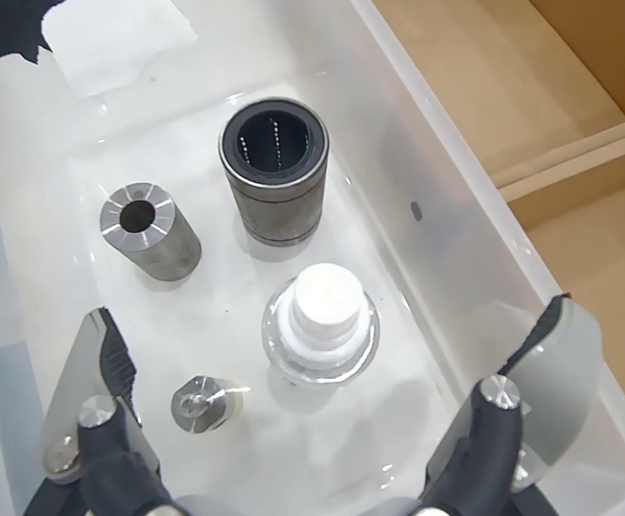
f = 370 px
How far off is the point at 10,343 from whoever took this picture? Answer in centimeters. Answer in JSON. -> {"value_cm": 13.6}
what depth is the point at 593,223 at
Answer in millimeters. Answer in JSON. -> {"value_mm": 236}
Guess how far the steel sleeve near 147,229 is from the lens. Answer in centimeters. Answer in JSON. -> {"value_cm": 17.9}
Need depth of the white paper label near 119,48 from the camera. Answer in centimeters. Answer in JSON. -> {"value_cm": 20.7}
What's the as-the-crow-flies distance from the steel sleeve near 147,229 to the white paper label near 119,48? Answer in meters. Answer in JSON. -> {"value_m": 0.111}
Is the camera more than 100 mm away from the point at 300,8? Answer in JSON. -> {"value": true}
